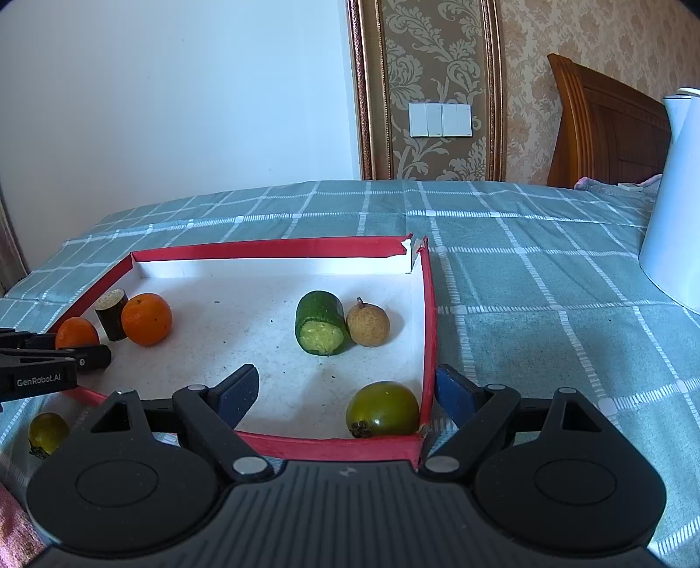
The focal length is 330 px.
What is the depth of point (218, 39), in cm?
59.4
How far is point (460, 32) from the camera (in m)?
0.594
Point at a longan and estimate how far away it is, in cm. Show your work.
Position in the image: (369, 322)
Opposite edges: (347, 315), (389, 335)
Apparent size = √((389 − 347)² + (335 − 315)²) = 47 px
Real size ≈ 3.0 cm
Depth = focal length × real size / apparent size = 330 × 3.0 / 47 = 21.1 cm
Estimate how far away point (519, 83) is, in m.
0.721
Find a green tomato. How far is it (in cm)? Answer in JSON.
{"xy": [383, 409], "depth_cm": 13.9}
